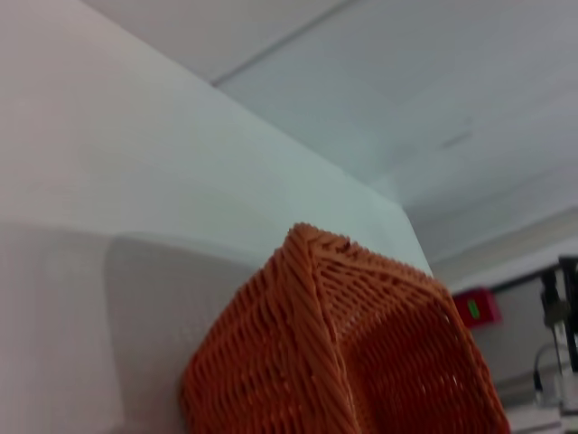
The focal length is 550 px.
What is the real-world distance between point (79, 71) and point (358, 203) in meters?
0.482

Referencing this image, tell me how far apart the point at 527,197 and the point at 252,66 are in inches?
33.28

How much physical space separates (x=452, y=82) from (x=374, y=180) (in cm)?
23.9

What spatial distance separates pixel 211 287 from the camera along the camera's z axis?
0.346 meters

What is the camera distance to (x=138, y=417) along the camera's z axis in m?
0.251

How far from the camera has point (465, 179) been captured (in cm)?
91.3

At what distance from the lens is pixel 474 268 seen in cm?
125.2

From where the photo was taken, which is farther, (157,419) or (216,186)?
(216,186)

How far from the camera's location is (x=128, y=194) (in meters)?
0.312

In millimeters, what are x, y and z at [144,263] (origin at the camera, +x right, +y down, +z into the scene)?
(-75, 24, 299)

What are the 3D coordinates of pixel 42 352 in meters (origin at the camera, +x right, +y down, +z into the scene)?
(-0.096, 0.053, 0.222)

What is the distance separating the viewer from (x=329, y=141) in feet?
2.135

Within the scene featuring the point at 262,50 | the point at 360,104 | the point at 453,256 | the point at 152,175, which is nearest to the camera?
the point at 152,175

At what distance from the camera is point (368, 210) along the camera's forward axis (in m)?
0.781

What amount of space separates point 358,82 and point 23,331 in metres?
0.411

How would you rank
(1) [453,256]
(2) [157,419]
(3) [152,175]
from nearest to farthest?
(2) [157,419] < (3) [152,175] < (1) [453,256]

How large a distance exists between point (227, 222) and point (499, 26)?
324 mm

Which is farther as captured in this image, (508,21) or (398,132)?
(398,132)

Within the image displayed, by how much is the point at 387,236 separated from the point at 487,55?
0.321 meters

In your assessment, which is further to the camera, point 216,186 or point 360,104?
point 360,104

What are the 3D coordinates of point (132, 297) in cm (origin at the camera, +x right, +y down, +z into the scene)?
(-7.6, 3.9, 28.0)

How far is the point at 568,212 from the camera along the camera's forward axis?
1.199m

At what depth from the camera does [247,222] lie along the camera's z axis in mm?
427
